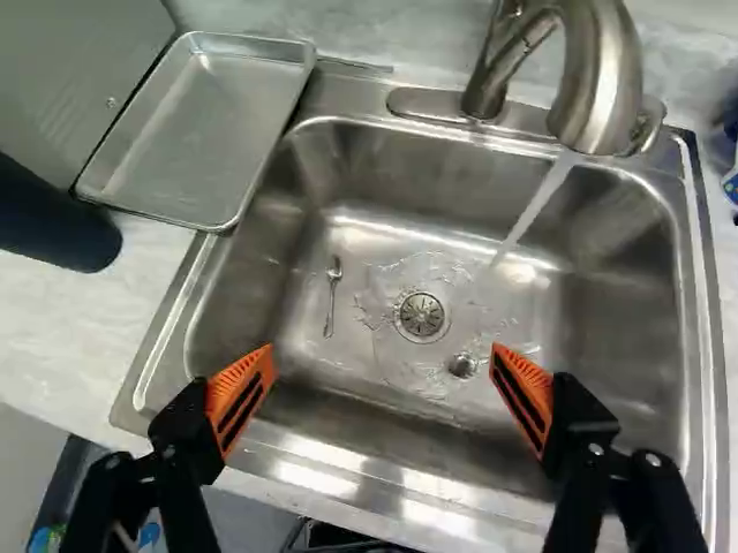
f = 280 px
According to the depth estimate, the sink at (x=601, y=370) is 36.2 cm from the camera.
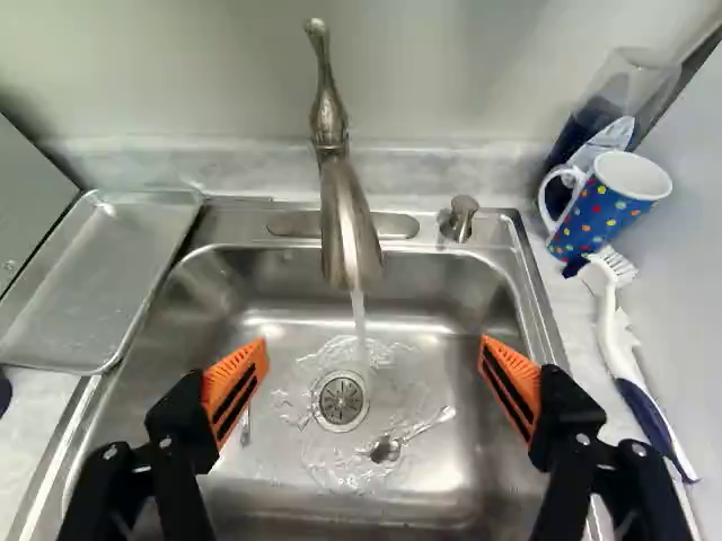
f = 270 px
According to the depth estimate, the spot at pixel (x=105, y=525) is 7.9 cm from the camera.
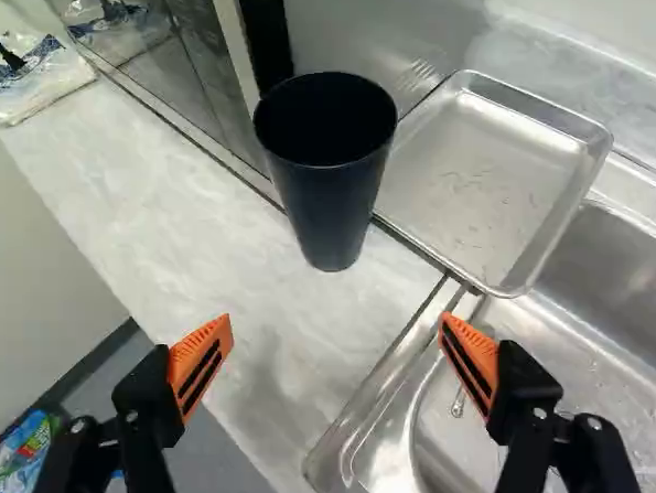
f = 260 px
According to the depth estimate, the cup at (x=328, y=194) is 16.1 cm from the camera.
